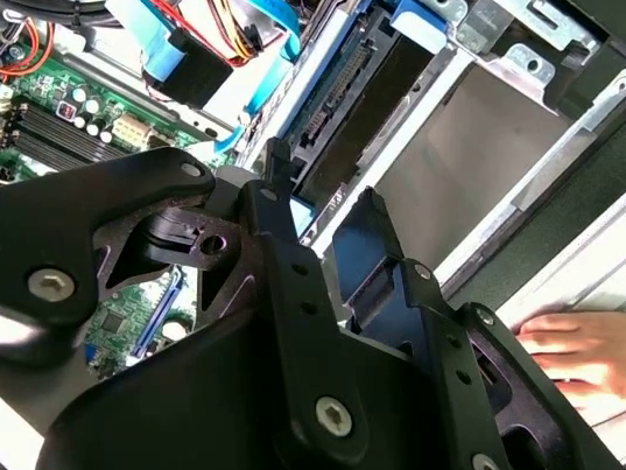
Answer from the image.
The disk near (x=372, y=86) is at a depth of 0.15 meters.
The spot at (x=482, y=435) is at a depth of 0.08 meters.
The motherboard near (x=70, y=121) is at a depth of 0.28 meters.
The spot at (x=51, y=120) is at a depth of 0.28 meters.
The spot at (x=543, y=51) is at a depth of 0.14 meters.
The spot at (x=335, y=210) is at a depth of 0.17 meters.
